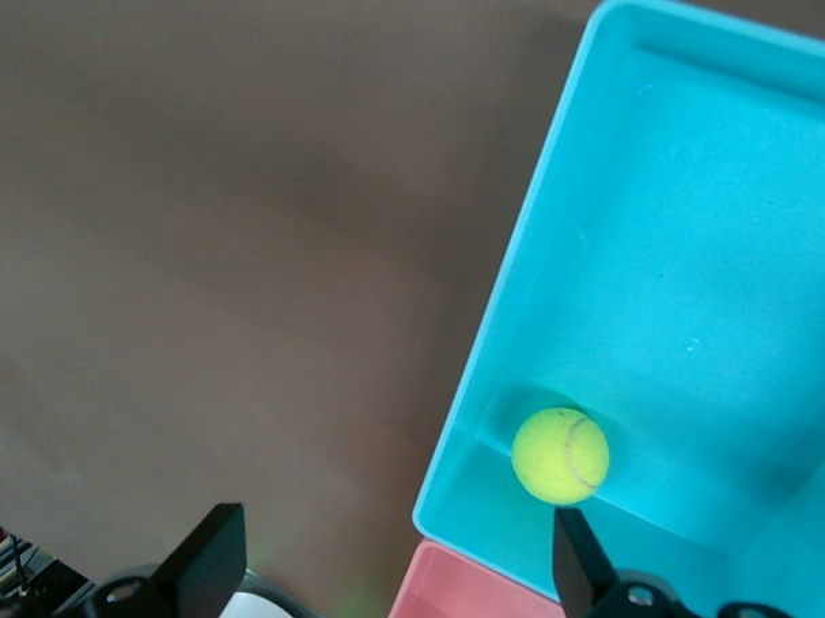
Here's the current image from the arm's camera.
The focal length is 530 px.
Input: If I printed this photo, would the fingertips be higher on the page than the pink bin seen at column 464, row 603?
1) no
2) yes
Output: 2
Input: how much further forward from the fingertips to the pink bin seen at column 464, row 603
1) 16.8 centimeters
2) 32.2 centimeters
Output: 2
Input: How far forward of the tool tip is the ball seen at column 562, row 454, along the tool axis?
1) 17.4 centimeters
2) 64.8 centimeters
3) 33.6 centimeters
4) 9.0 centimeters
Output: 1
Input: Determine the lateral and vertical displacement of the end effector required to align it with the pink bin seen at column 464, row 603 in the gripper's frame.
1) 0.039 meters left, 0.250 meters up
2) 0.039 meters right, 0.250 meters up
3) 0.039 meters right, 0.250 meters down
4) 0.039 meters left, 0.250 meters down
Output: 3
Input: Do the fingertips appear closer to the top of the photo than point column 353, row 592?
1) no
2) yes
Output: 2
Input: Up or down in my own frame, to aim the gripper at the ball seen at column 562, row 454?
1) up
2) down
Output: 2
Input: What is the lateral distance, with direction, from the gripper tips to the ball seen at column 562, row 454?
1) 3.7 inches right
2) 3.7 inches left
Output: 1
